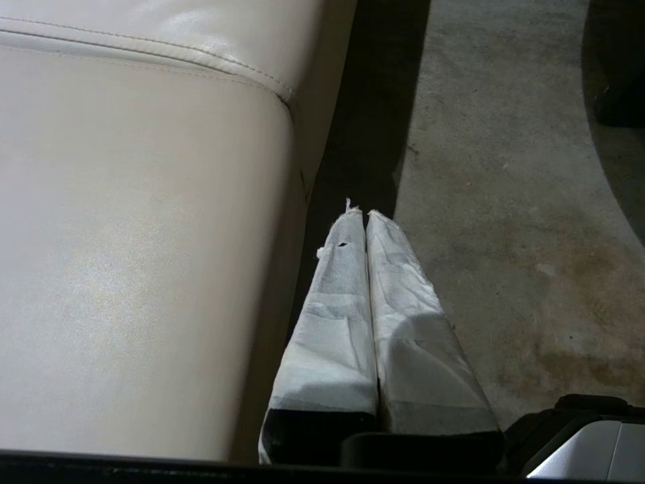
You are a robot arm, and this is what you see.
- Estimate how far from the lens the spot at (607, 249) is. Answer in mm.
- The distance between the lens and the spot at (607, 249) is 661 millimetres.
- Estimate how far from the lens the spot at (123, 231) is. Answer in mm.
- The distance between the lens and the spot at (123, 231) is 234 millimetres.
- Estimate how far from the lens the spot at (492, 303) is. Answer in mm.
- The distance between the lens and the spot at (492, 303) is 647 millimetres.
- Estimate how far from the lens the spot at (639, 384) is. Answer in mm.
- The distance between the lens and the spot at (639, 384) is 611 millimetres.
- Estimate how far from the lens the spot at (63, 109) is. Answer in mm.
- The distance between the lens and the spot at (63, 109) is 256 millimetres.
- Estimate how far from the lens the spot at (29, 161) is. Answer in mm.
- The distance between the lens and the spot at (29, 161) is 247 millimetres.
